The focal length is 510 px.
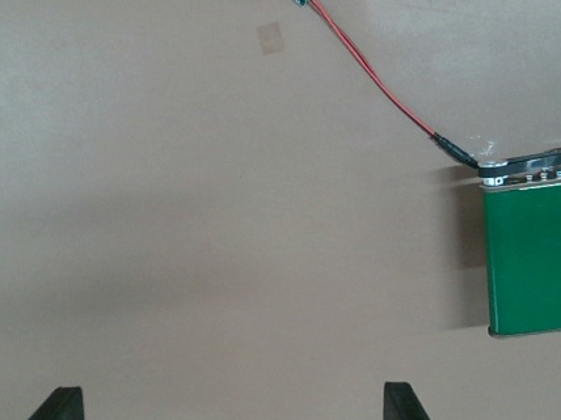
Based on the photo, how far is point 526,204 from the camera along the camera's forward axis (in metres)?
0.49

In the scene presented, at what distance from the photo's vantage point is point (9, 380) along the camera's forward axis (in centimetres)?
60.9

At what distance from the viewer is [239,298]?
58.5 centimetres

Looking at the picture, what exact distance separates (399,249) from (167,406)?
336mm

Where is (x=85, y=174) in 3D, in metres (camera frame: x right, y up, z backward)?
(-0.215, 0.039, -0.555)

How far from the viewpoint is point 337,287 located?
0.58 meters

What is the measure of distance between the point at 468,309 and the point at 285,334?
0.21 metres

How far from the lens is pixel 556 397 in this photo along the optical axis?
1.997ft

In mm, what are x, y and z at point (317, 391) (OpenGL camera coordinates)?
(44, -218, -609)

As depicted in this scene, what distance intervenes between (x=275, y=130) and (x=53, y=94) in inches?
9.54

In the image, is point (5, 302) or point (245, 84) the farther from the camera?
point (5, 302)

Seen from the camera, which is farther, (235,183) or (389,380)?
(389,380)

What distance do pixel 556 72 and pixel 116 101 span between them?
18.26 inches

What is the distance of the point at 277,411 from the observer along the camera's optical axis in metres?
0.61

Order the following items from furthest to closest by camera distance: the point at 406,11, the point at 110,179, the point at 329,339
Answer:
the point at 329,339, the point at 110,179, the point at 406,11

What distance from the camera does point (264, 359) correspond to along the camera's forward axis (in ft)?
1.97

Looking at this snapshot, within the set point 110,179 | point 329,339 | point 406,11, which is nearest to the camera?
point 406,11

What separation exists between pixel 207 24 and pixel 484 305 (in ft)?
1.43

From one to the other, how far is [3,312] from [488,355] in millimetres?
572

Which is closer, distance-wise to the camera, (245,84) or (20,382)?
(245,84)

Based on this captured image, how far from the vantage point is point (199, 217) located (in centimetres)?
56.5

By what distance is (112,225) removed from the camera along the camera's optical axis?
56.7 centimetres

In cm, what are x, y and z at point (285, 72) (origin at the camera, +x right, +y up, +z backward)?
(0.5, 14.4, -53.1)
